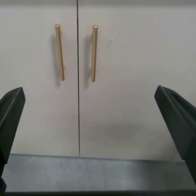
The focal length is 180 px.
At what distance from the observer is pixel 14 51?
403 millimetres

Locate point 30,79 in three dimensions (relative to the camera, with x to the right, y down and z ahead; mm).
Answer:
(-182, -51, 460)

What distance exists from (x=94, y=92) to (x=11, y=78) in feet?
0.75

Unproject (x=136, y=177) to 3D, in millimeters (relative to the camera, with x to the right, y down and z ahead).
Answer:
(171, 358, 814)

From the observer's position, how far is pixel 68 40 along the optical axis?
1.278 ft

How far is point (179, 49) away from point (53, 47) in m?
0.28

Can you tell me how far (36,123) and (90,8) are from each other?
1.328 feet

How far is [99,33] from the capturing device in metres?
0.38

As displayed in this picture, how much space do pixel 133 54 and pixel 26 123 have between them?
0.41 m

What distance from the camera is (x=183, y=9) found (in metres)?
0.36

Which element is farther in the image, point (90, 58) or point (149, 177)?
point (149, 177)

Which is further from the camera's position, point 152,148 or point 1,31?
point 152,148

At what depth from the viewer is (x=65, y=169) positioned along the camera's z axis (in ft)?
2.64

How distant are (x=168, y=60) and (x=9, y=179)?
0.78m

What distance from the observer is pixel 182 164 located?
880 mm

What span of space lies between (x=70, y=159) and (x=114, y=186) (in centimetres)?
22.6

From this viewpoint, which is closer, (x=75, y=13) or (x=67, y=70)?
(x=75, y=13)

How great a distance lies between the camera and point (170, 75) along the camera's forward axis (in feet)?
1.53

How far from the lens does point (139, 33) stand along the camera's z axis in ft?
1.27

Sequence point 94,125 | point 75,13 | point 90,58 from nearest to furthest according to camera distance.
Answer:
point 75,13
point 90,58
point 94,125

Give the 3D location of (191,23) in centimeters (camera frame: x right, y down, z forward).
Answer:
(18.4, -14.9, 37.8)

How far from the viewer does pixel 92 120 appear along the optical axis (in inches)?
22.88

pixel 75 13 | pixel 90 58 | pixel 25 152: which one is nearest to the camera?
pixel 75 13
